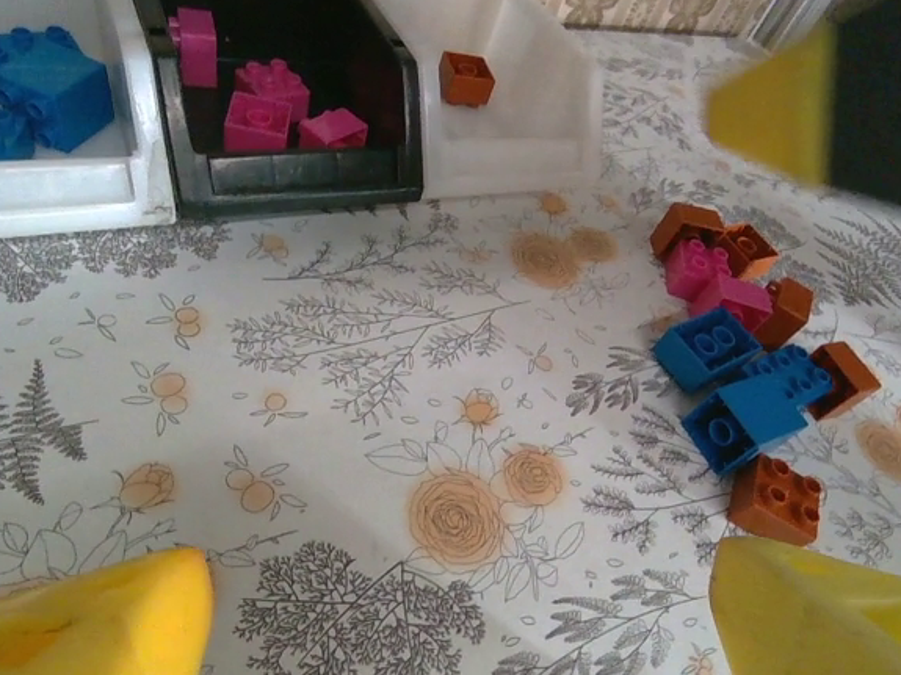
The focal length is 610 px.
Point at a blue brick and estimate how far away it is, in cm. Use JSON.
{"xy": [702, 350], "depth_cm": 32.5}
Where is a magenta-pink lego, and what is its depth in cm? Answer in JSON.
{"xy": [691, 263], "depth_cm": 35.8}
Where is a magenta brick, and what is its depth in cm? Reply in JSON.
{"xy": [271, 82], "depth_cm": 34.9}
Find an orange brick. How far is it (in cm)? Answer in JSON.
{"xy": [776, 501], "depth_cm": 26.4}
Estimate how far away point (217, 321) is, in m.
0.272
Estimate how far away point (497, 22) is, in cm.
42.1
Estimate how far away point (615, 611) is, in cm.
24.0
